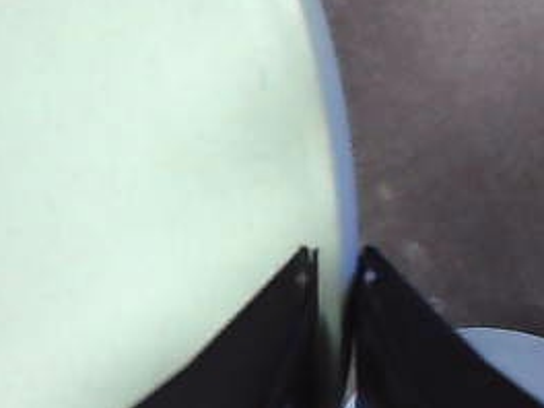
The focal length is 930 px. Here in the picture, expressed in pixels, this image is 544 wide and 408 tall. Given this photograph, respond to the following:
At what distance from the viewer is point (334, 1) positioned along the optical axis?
1.286 feet

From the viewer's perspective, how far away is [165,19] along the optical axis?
0.489 feet

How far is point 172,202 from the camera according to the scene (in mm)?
158

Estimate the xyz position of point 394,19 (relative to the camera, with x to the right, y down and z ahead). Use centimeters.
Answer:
(4.9, -7.4, 36.8)

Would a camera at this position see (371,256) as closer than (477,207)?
Yes

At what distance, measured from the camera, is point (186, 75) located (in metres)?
0.149

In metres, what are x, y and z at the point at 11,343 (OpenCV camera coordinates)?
(-0.050, 0.026, 0.190)

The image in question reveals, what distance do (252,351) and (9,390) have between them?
0.104 metres

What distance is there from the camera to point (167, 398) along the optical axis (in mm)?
93

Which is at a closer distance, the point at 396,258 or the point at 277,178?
the point at 277,178

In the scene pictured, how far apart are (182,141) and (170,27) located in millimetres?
19

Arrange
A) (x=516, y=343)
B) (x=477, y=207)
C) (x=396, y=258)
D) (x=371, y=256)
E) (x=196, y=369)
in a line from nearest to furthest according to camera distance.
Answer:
(x=196, y=369), (x=371, y=256), (x=516, y=343), (x=477, y=207), (x=396, y=258)

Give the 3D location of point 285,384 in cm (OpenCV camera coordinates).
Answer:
(0.1, 1.8, 9.7)

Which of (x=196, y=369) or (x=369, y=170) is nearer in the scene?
(x=196, y=369)

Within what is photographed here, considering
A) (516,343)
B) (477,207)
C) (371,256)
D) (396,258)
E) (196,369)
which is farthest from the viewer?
(396,258)

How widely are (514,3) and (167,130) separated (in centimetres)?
20.8

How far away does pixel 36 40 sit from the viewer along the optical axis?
0.171 meters

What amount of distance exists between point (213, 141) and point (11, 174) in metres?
0.053

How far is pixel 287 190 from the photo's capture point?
0.456ft

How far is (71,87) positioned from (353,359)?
0.077 m

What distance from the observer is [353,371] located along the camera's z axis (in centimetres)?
12.7

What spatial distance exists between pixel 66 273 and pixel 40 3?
50mm

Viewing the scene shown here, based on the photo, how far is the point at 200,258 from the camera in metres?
0.156
